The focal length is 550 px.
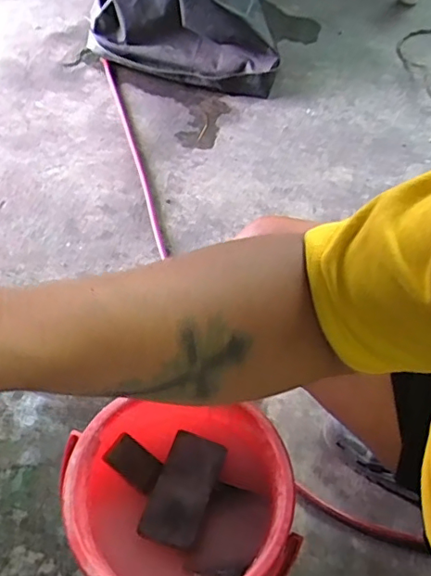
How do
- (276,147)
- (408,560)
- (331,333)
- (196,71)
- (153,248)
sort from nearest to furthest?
(331,333)
(408,560)
(153,248)
(276,147)
(196,71)

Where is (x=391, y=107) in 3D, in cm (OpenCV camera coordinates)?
(44.1, -45.2, 137.5)

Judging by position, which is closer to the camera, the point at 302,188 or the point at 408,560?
the point at 408,560

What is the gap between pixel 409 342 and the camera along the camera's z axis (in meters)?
0.306

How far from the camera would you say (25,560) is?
75.5 cm

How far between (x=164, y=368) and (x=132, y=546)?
0.427 metres

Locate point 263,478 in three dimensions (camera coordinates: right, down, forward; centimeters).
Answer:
(5.7, 22.4, 64.2)

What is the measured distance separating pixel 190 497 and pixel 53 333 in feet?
1.558

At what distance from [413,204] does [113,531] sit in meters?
0.510

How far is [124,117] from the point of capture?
4.348 feet

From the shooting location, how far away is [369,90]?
1.411 m

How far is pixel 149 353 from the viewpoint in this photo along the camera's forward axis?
0.271 meters

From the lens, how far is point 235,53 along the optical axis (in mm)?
1376

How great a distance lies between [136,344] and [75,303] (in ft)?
0.119

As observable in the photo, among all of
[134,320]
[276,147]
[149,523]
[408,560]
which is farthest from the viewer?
[276,147]

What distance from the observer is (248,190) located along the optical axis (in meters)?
1.184

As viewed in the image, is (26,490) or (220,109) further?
(220,109)

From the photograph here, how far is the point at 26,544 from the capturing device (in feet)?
2.519

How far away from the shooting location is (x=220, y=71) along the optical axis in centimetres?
138.3

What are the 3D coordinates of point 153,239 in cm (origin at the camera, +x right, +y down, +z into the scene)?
(-12.3, -9.5, 109.2)

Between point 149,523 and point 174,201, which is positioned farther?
point 174,201

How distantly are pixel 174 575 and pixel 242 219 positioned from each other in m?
0.707

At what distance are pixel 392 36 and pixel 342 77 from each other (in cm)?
26.8
